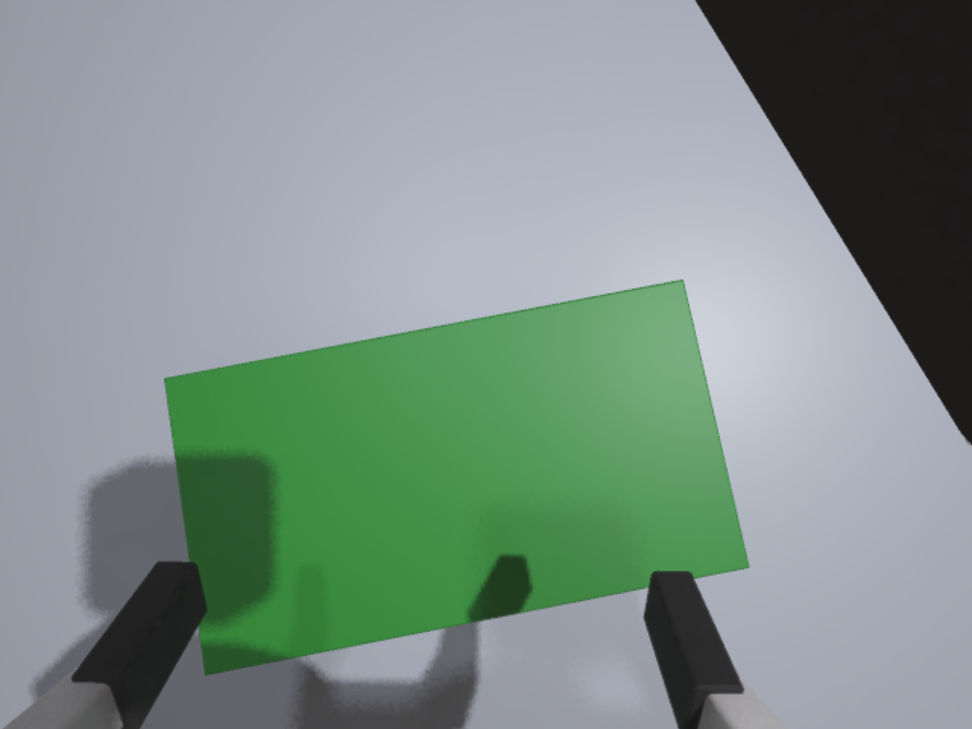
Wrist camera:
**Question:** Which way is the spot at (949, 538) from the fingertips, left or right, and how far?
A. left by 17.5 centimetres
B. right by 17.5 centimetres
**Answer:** B.

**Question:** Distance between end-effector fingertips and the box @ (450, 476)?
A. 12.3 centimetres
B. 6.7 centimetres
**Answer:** B.

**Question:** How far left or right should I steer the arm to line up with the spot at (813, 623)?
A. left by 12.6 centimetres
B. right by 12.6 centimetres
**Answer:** B.

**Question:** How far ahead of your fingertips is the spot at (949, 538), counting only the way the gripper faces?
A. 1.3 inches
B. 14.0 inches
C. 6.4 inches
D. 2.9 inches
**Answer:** D.

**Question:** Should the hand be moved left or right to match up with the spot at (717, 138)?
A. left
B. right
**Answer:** B.

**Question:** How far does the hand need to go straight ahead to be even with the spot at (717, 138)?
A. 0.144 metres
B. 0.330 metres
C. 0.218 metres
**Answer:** A.

